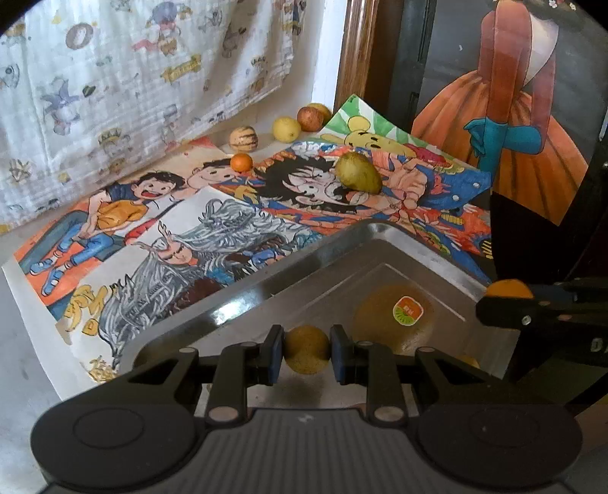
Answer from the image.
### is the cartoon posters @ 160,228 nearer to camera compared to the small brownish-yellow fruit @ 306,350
no

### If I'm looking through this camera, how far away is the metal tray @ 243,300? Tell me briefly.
That's 215mm.

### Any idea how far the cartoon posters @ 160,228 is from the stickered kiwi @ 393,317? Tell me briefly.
Close to 256mm.

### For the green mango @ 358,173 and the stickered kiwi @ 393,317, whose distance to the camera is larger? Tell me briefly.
It's the green mango.

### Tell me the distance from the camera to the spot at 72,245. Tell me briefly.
The camera is 247mm from the spot at 72,245.

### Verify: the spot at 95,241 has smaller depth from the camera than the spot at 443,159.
yes

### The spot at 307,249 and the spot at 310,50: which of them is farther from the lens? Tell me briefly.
It's the spot at 310,50.

